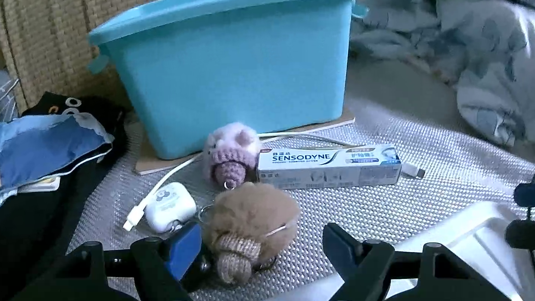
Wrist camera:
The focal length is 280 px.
Which has more distance from the camera: the light blue bin at pixel [255, 53] or the fluffy brown plush keychain at pixel [249, 225]? Answer in a sentence.

Of the fluffy brown plush keychain at pixel [249, 225] and the light blue bin at pixel [255, 53], the one sitting further away is the light blue bin.

how wide would u say the fluffy brown plush keychain at pixel [249, 225] is
Answer in a sentence.

The fluffy brown plush keychain at pixel [249, 225] measures 2.4 in across.

